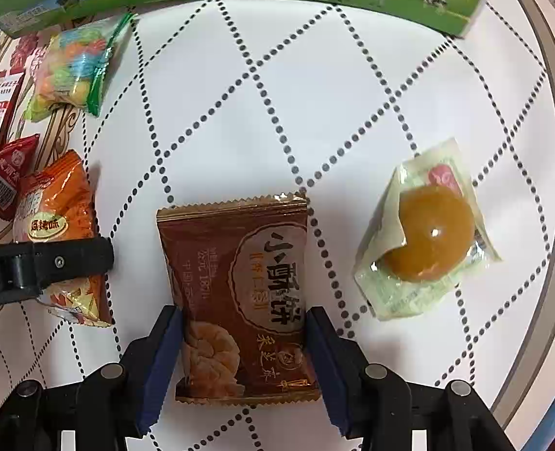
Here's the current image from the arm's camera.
Report the depth value at the point @ <294, 101>.
About 127 millimeters

Give an estimate of the distance between the brown pastry packet @ <240, 291> and the point @ <294, 101>.
About 84 millimeters

How far back from the lens is the point at <493, 203>?
About 116 millimeters

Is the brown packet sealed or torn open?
Sealed shut

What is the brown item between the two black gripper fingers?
Packet

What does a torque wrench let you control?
It lets you control how tightly a nut or bolt is turned.

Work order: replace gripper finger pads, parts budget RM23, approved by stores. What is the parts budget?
The parts budget is RM23.

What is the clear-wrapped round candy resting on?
It is resting on a white surface with a dark dotted diamond pattern.

i need the depth for the brown pastry packet @ <240, 291>
About 109 millimeters

